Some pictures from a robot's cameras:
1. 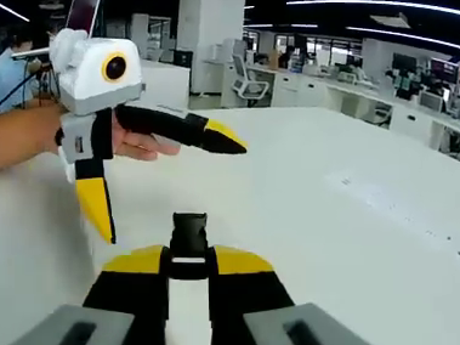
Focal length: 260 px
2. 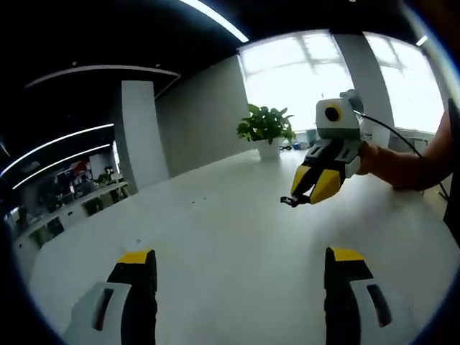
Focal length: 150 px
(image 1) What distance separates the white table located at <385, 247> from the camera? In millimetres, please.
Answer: It's about 250 millimeters away.
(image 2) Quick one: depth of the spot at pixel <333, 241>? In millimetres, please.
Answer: Its depth is about 174 millimeters.
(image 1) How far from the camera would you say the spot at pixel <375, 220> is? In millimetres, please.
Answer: It's about 299 millimeters away.
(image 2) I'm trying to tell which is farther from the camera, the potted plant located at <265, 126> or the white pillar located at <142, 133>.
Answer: The white pillar is the more distant one.
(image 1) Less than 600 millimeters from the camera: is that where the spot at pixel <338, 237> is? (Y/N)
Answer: Y
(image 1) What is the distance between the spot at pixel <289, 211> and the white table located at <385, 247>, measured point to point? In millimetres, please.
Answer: Around 130 millimeters, point to point.
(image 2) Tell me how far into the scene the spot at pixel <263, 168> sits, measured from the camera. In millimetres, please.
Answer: Somewhere near 711 millimeters.
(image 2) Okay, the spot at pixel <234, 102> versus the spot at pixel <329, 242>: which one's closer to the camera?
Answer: The spot at pixel <329, 242> is nearer the lens.
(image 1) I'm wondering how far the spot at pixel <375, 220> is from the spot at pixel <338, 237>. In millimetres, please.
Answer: About 79 millimeters.
